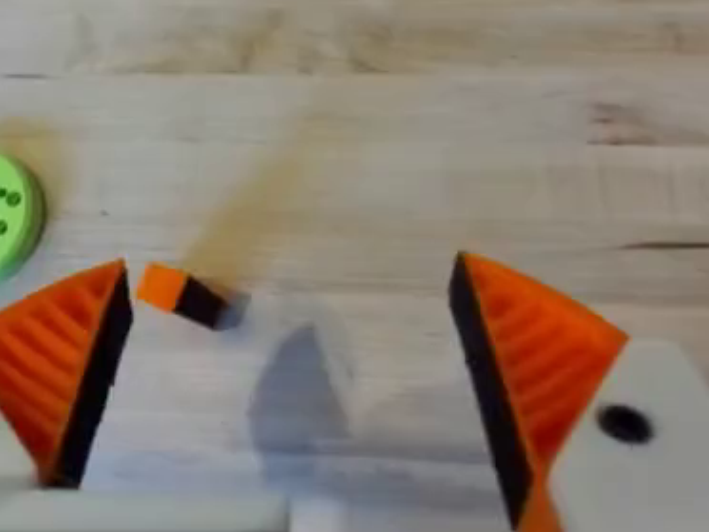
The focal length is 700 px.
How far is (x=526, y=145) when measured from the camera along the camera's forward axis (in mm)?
416

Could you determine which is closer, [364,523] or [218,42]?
[364,523]

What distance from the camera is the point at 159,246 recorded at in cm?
40.9

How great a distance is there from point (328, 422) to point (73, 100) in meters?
0.259

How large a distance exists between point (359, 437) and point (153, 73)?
257mm

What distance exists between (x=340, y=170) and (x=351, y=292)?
0.074 metres

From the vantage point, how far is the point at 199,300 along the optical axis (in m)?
0.345

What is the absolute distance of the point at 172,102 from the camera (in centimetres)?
42.8

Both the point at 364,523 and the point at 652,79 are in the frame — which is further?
the point at 652,79

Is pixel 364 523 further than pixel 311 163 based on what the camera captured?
No

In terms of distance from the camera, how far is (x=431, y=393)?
15.32 inches

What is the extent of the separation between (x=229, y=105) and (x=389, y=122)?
100mm

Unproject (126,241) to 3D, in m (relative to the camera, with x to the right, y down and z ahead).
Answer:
(-0.138, -0.015, 0.410)

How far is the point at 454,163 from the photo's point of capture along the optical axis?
41.5 centimetres

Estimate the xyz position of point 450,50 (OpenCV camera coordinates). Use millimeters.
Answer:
(58, -132, 429)

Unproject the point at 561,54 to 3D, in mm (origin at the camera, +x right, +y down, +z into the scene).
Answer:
(122, -126, 427)

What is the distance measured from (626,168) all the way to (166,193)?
267 millimetres

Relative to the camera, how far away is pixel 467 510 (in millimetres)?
377

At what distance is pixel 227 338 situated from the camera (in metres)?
0.397

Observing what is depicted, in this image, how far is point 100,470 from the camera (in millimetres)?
384

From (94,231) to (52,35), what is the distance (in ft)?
0.468
